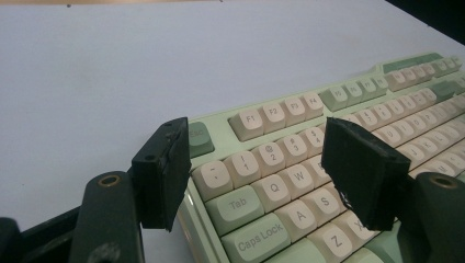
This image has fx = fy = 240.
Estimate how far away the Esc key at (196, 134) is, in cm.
13.1
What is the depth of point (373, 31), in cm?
38.8
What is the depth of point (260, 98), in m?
0.23
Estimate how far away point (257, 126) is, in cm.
15.0
